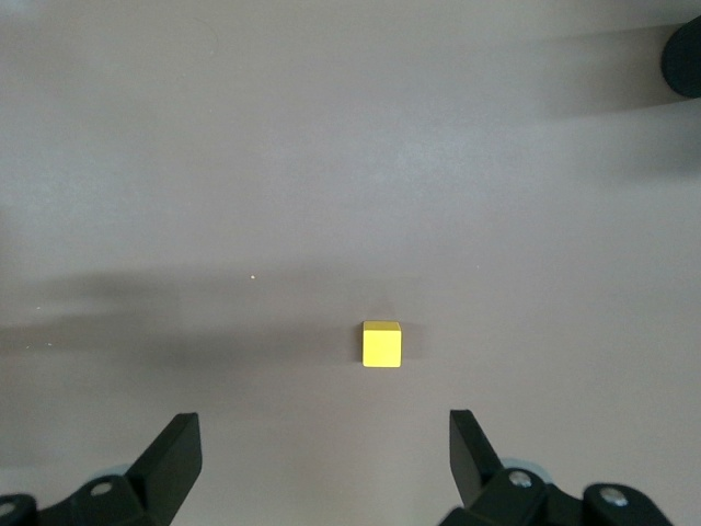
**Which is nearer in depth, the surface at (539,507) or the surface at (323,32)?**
the surface at (539,507)

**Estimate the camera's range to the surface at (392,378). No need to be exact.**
about 61 centimetres

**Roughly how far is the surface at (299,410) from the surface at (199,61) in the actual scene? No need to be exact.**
about 50 centimetres

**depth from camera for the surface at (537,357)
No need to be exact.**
about 60 centimetres

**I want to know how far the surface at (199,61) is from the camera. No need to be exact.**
about 56 centimetres

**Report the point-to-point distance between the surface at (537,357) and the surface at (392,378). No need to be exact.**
about 21 centimetres

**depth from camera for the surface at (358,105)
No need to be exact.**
about 56 centimetres

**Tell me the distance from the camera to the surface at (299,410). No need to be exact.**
about 62 centimetres

